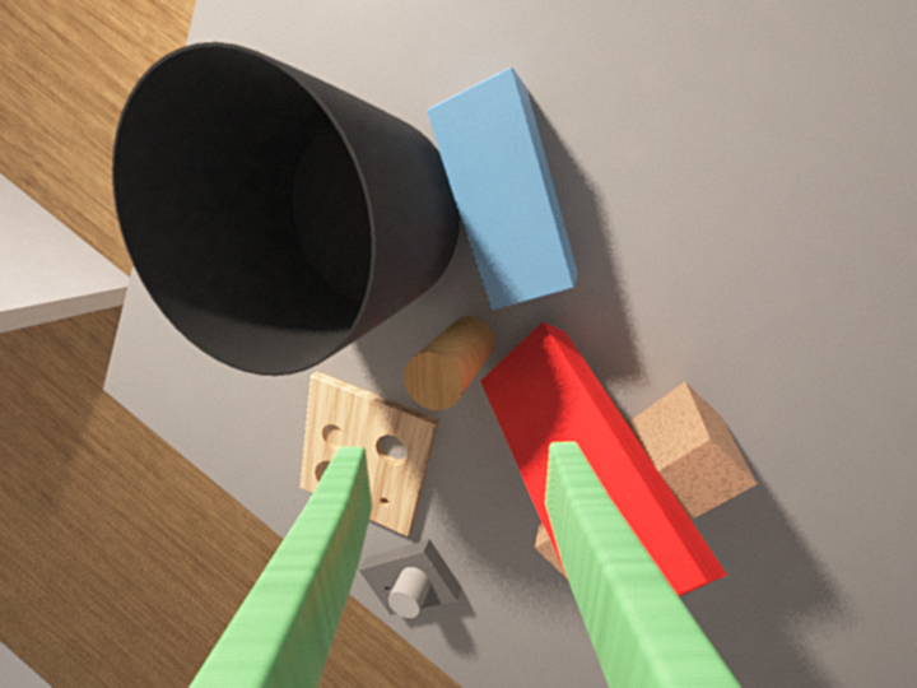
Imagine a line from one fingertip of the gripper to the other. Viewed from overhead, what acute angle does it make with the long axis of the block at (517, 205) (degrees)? approximately 71°
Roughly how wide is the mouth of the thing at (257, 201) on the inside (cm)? approximately 13.3 cm
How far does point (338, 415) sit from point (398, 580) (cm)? approximately 15.2 cm
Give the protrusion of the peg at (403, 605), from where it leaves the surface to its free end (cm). approximately 2.5 cm
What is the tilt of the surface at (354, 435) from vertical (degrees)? approximately 90°
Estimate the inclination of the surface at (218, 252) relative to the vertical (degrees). approximately 2°
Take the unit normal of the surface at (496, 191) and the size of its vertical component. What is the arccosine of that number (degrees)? approximately 0°
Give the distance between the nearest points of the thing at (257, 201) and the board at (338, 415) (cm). approximately 7.2 cm
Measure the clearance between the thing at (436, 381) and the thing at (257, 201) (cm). approximately 2.5 cm
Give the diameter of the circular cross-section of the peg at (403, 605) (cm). approximately 2.8 cm
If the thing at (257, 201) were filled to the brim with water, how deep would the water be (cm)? approximately 11.9 cm
